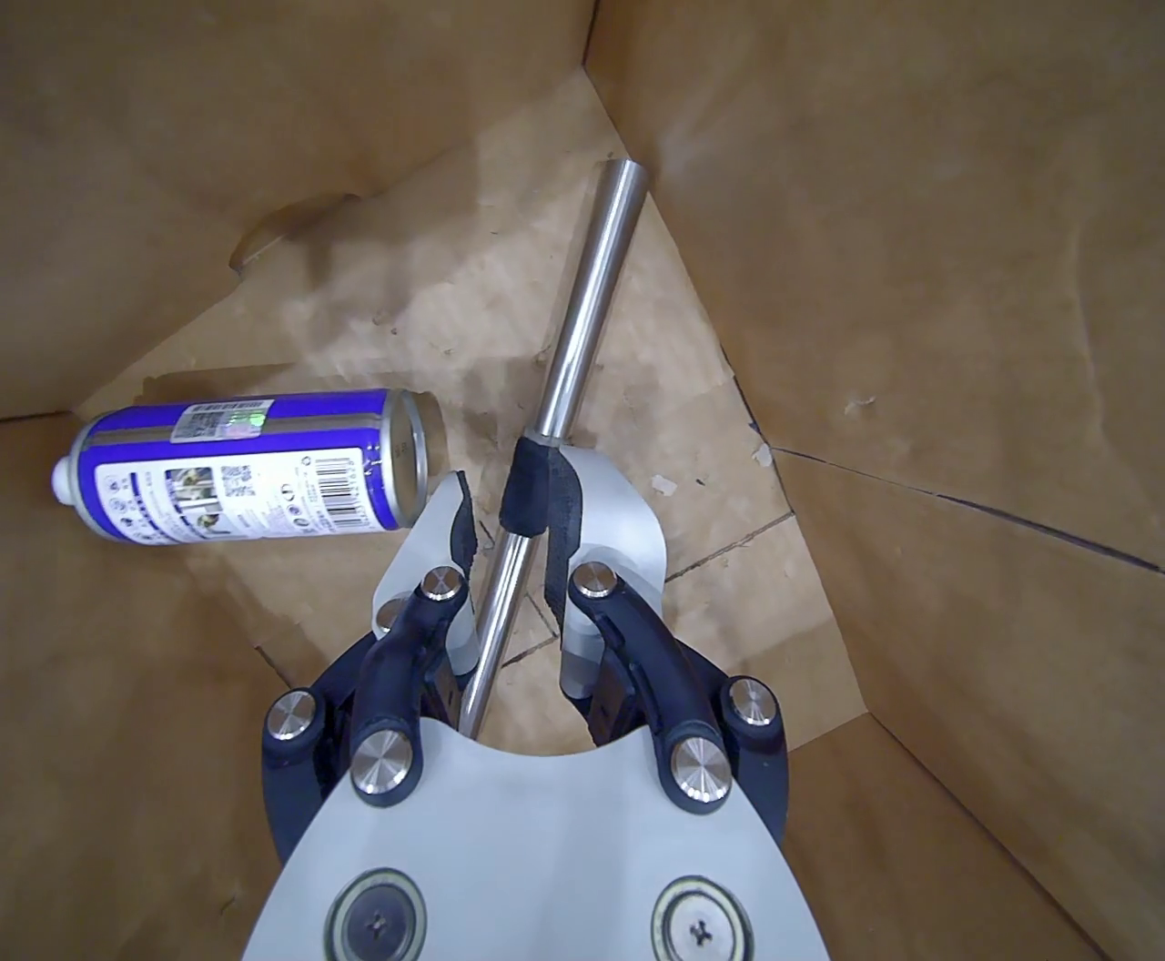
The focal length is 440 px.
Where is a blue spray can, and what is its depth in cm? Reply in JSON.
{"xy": [248, 469], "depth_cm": 11.8}
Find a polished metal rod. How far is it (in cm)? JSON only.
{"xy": [582, 310], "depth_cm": 14.4}
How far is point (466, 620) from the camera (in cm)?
8.4
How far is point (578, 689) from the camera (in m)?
0.087
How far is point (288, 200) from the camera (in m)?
0.121
